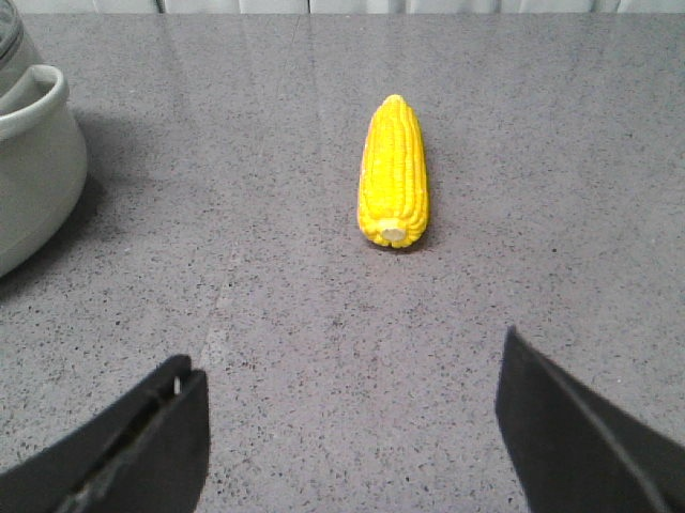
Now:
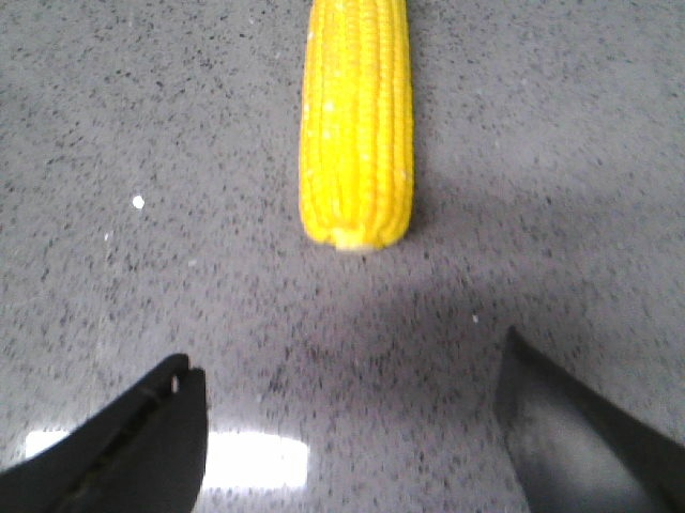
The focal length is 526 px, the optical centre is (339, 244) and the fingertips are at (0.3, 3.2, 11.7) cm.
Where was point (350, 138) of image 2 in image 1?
[389, 172]
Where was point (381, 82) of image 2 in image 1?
[407, 154]
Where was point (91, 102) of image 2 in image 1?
[233, 186]
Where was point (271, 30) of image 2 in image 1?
[341, 158]
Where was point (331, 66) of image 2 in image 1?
[378, 148]
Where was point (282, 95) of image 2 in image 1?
[346, 184]
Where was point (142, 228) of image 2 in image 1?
[256, 242]
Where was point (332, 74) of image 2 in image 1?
[379, 150]
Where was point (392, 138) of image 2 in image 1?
[413, 176]
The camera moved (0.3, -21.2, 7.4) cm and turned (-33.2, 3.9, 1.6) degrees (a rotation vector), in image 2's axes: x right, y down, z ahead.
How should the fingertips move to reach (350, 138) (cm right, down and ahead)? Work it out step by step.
Same point in image 1: (389, 172)
Lens distortion: small
Corrected for the turn = (389, 172) rotated by (33.2, -3.9, -1.6) degrees = (354, -213)
Shift in y = -213 − 138 = -351 px
Pixels from centre = -213 − 244 = -457 px
Depth = (focal length × move down − pixels from centre × move ahead) / shift = (526 × (-21.2) − (-457) × 7.4) / (-351) = (-11151.2 − (-3381.8)) / (-351) = -7769.4 / (-351) = 22.1 cm
Right of the camera = (x − centre x) × depth / focal length = (350 − 339) × 22.1 / 526 = 0.5 cm
Down from the camera = (y − centre y) × depth / focal length = (138 − 244) × 22.1 / 526 = -4.5 cm
From the fingertips = (right, down, depth) − fingertips = (0.5, -4.5, 22.1) − (0.3, 3.2, 11.7) = (0.2, -7.7, 10.4) cm
Is that point where the fingertips would close? no
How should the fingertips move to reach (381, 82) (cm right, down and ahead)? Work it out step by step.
Same point in image 1: (407, 154)
Lens distortion: small
Corrected for the turn = (407, 154) rotated by (33.2, -3.9, -1.6) degrees = (378, -245)
Shift in y = -245 − 82 = -327 px
Pixels from centre = -245 − 244 = -489 px
Depth = (focal length × move down − pixels from centre × move ahead) / shift = (526 × (-21.2) − (-489) × 7.4) / (-327) = (-11151.2 − (-3618.6)) / (-327) = -7532.6 / (-327) = 23.0 cm
Right of the camera = (x − centre x) × depth / focal length = (381 − 339) × 23.0 / 526 = 1.8 cm
Down from the camera = (y − centre y) × depth / focal length = (82 − 244) × 23.0 / 526 = -7.1 cm
From the fingertips = (right, down, depth) − fingertips = (1.8, -7.1, 23.0) − (0.3, 3.2, 11.7) = (1.5, -10.3, 11.3) cm
Is that point where the fingertips would close? no
